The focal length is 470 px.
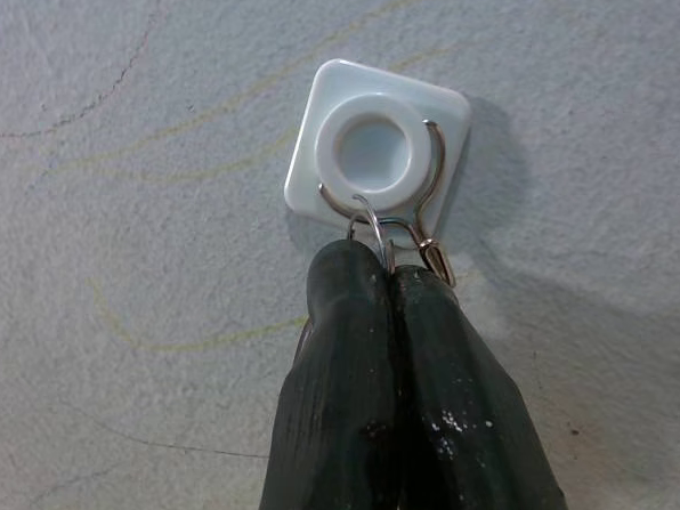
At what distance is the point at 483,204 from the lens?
0.12 metres

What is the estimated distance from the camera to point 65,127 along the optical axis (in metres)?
0.14

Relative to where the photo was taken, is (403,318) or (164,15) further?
(164,15)

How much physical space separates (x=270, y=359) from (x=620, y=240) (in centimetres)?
10.4

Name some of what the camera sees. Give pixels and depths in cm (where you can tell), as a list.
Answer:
- white hook (378, 150): 12.1 cm
- key ring (375, 223)

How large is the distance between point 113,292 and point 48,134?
52mm

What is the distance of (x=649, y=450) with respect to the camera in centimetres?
12.9

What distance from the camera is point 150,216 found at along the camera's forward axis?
0.14 m

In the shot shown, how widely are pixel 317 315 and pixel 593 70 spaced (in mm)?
94

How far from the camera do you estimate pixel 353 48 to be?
123 mm

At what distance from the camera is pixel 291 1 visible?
12.4 centimetres

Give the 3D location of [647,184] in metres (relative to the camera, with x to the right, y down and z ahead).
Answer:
(0.079, -0.018, 0.116)

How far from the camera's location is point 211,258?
140 millimetres

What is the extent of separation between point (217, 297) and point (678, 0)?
144 mm

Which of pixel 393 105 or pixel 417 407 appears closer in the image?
pixel 417 407

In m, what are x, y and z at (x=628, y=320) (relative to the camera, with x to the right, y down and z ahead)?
(0.078, 0.018, 0.123)

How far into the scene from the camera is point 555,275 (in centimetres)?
12.4

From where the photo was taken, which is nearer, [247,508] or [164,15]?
[164,15]
